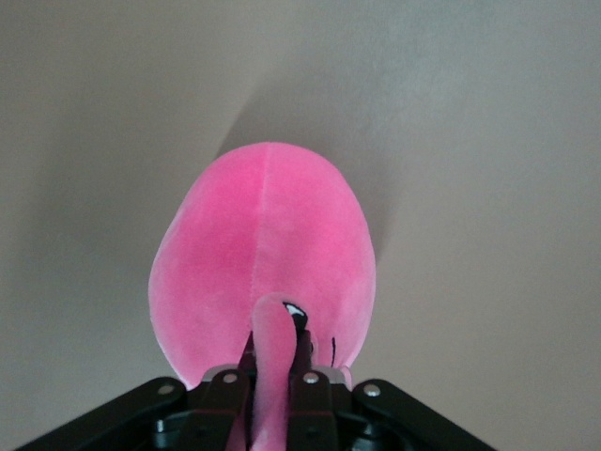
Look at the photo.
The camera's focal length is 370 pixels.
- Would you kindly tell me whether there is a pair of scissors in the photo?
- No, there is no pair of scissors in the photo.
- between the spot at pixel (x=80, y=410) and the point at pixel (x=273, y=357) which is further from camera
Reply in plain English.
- It's the spot at pixel (x=80, y=410).
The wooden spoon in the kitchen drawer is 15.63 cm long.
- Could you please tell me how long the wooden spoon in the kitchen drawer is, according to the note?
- The wooden spoon is 15.63 cm long.
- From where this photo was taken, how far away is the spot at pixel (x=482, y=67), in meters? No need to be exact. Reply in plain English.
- It's roughly 0.26 metres from the lens.
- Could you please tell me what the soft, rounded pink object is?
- A plush toy
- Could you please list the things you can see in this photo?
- A pink plush toy, a black gripper and a plain grey surface are in view.
